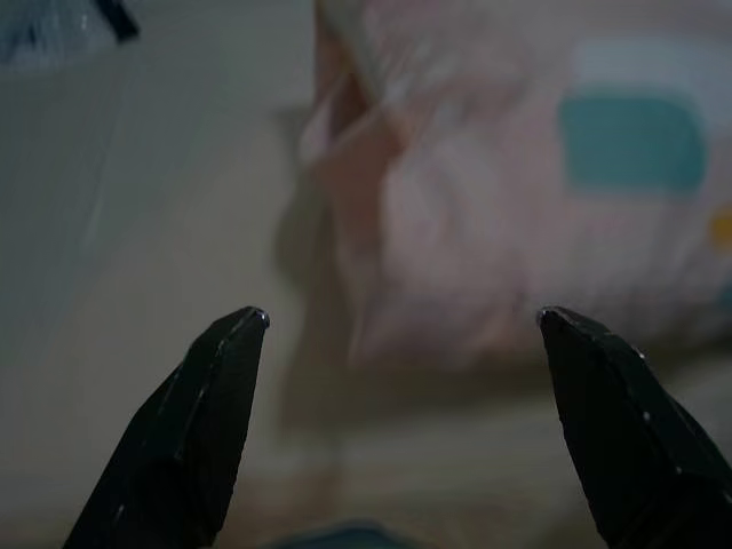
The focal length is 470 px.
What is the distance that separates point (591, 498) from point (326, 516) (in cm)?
28.2

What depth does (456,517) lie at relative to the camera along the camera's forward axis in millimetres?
333

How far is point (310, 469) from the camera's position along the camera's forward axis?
0.327 m

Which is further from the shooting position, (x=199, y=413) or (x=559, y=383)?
(x=559, y=383)

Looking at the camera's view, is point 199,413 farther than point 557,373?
No

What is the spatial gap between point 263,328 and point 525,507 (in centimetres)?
29.8

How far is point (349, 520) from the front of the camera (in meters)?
0.329

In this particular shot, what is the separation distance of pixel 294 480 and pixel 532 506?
6.61 inches

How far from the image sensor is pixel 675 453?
6.6 centimetres

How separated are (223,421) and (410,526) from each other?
0.303 m

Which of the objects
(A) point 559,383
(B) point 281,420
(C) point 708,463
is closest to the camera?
(C) point 708,463

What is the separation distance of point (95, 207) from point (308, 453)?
1.329 ft

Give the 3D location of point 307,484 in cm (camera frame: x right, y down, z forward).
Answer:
(-4.2, 14.5, 32.4)

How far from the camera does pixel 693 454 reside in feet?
0.214

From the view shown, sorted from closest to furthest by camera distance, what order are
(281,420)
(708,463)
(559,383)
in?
(708,463) < (559,383) < (281,420)

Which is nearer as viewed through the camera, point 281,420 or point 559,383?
point 559,383

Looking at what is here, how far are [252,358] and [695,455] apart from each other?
84 mm

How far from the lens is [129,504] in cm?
6.0

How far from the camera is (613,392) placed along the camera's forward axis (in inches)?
3.09

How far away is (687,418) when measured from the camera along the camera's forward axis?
2.84 inches

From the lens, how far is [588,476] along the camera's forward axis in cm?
8.8

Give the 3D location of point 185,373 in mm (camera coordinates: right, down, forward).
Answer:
(-30, 16, 78)

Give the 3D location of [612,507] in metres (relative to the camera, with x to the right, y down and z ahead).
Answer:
(0.042, 0.039, 0.079)
